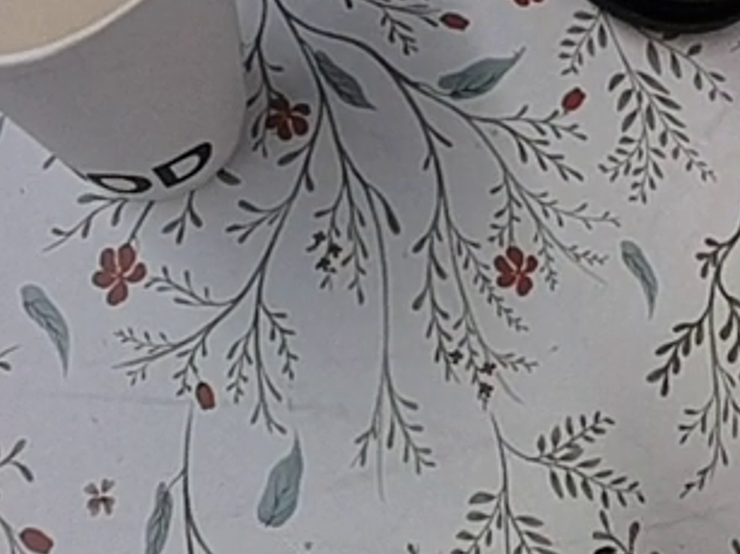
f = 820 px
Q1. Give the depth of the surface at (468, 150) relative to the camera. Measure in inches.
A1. 10.1 inches

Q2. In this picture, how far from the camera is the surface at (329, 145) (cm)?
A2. 26.0 centimetres

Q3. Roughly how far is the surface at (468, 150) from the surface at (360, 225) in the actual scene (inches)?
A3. 1.7 inches

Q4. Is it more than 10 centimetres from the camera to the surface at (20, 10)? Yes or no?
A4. yes

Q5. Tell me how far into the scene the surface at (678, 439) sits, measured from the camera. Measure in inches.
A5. 9.0 inches

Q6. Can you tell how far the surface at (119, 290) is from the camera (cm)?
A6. 24.9 centimetres

